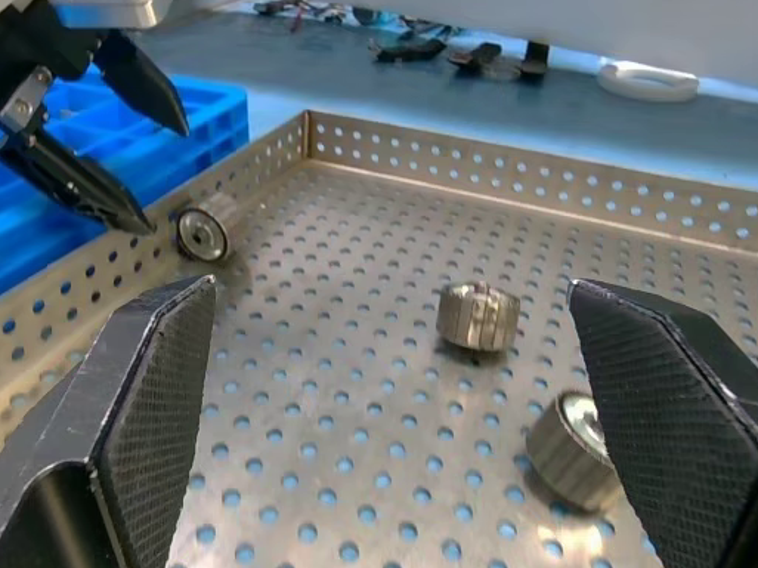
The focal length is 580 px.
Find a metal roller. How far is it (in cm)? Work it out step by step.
Pixel: (476, 317)
Edges: (439, 310), (515, 321)
Apparent size = sqrt((515 - 439)^2 + (321 - 310)^2) = 77 px
Actual size ≈ 3.4 cm
Depth = focal length * actual size / apparent size = 580 * 3.4 / 77 = 25.6 cm
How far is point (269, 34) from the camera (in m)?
0.845
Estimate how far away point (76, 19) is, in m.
0.221
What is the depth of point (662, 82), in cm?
62.1
